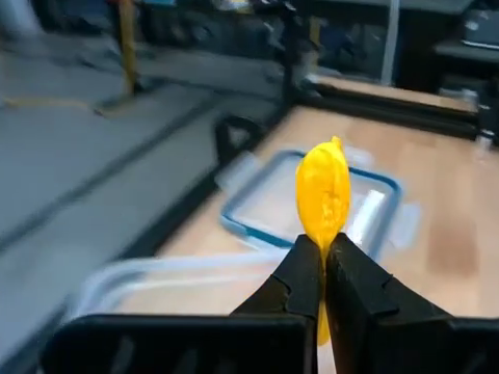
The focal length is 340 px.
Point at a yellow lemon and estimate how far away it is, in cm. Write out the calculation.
Position in the image: (322, 170)
Edges: (323, 143), (323, 260)
Apparent span = 260 - 143 = 117 px
Physical span ≈ 3.2 cm
Depth = focal length * physical span / apparent span = 340 * 3.2 / 117 = 9.3 cm
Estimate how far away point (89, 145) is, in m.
2.092
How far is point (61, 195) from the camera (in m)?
1.698
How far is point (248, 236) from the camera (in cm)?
33.9
